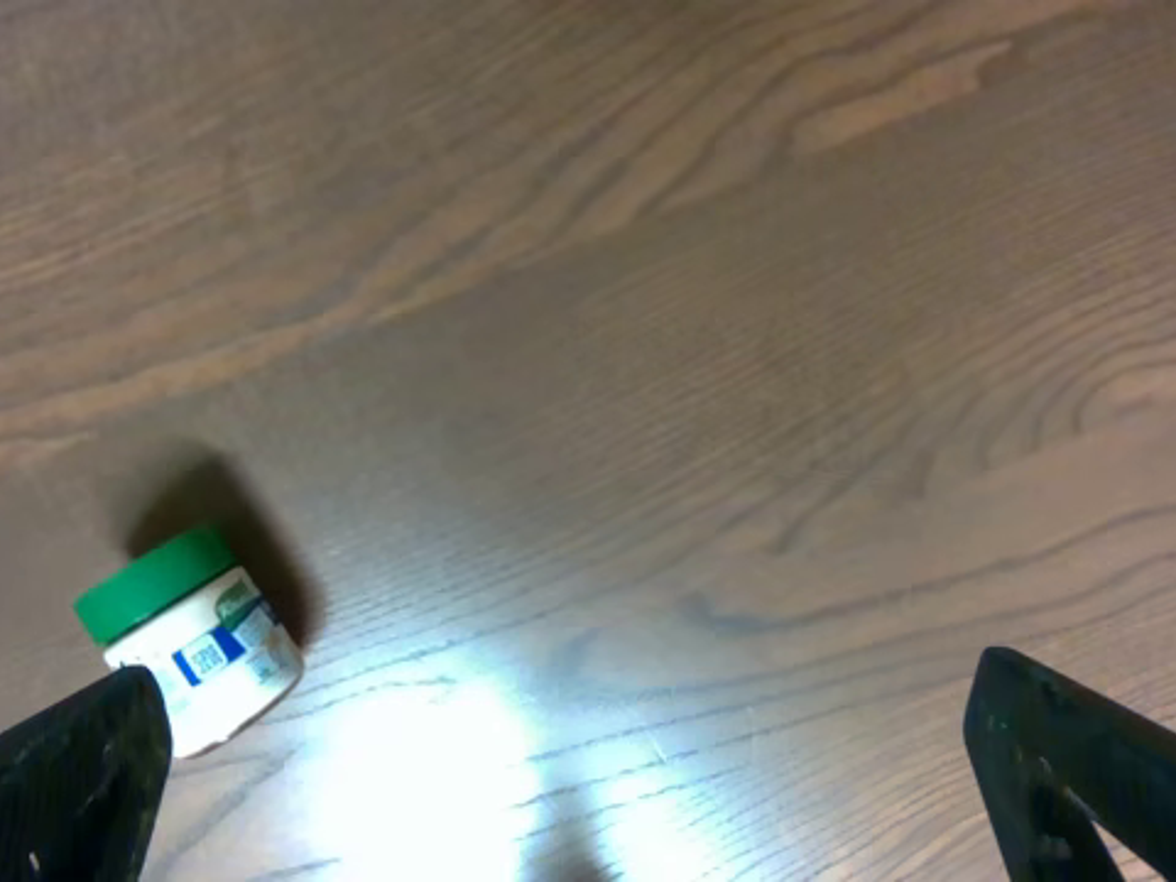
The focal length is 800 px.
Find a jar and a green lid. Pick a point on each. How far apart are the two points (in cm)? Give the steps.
Jar: pixel (180, 621), depth ≈ 32.2 cm
Green lid: pixel (192, 559), depth ≈ 34.1 cm
Gap in the image plane ≈ 2.2 cm
Depth gap = 34.1 - 32.2 = 1.9 cm
Distance = sqrt(gap in the image plane^2 + depth gap^2) = sqrt(2.2^2 + 1.9^2) = 2.9 cm
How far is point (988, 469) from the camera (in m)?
0.402
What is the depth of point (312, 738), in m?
0.398
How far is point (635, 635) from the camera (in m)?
0.400
